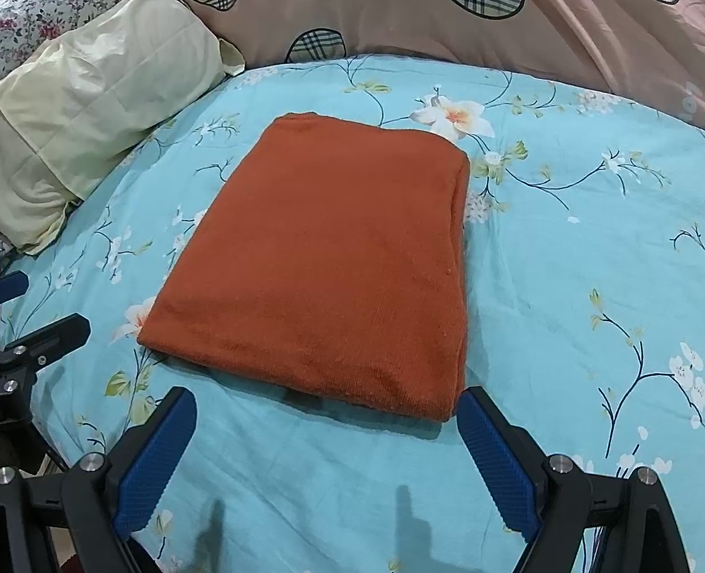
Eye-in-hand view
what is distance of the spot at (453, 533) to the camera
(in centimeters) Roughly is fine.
Looking through the camera, the spot at (453, 533) is about 14 centimeters away.
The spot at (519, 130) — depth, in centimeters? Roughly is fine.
The spot at (519, 130) lies at roughly 37 centimeters from the camera.
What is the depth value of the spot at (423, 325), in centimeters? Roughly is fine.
The spot at (423, 325) sits 21 centimeters from the camera.
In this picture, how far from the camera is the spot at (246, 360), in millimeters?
The distance between the lens and the spot at (246, 360) is 215 millimeters.
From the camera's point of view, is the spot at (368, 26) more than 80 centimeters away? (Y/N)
N
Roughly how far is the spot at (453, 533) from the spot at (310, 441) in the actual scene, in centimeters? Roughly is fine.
The straight-line distance between the spot at (453, 533) and the spot at (310, 441) is 10 centimeters.
